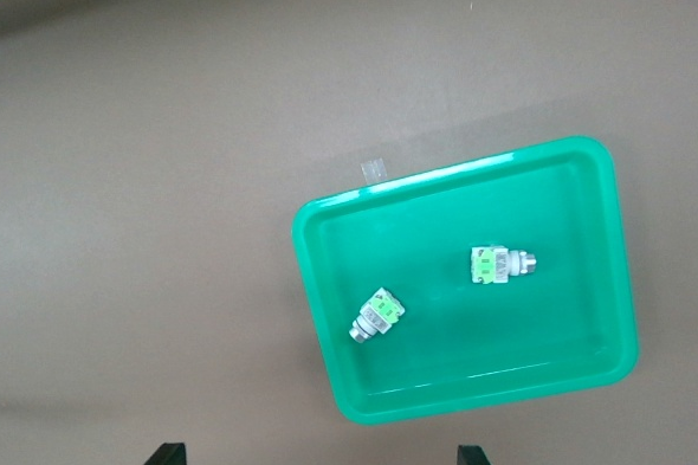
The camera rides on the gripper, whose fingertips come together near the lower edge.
the green tray located at 547,333 depth (from camera): 51.9 cm
L/R offset from the gripper to the green tray located at 547,333: right 23.0 cm
